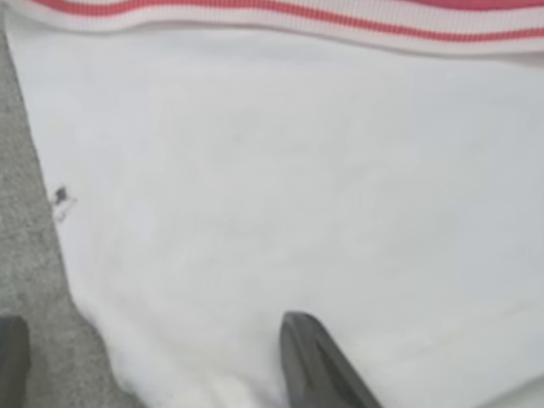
whats closer to the camera the surface at (407, 110) or the surface at (64, 330) the surface at (64, 330)
Does the surface at (185, 185) sit beyond the 20 cm mark from the camera? Answer yes or no. no
How far from the camera would you say the surface at (490, 65) is? [centimetres] A rough figure will do. ~15 cm
How distant is the surface at (64, 330) from the surface at (185, 185)? [centimetres] A rough figure will do. ~4 cm
Depth of the surface at (185, 328) from the viewer? [centimetres] A rough figure will do. ~10 cm
